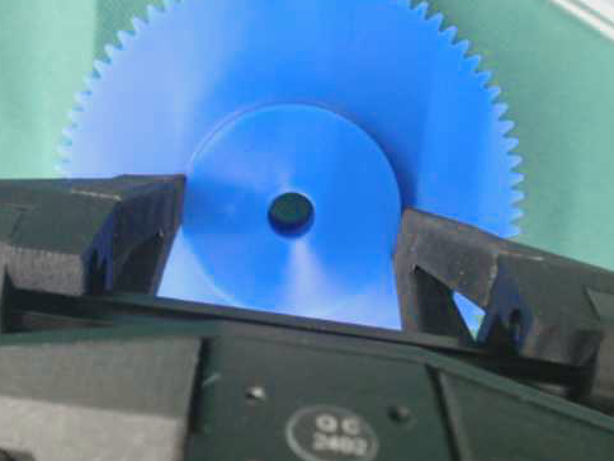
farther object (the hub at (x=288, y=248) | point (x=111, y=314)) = the hub at (x=288, y=248)
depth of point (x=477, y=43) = 0.222 m
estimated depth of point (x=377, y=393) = 0.095 m
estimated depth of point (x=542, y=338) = 0.122 m
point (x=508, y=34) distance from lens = 0.221 m
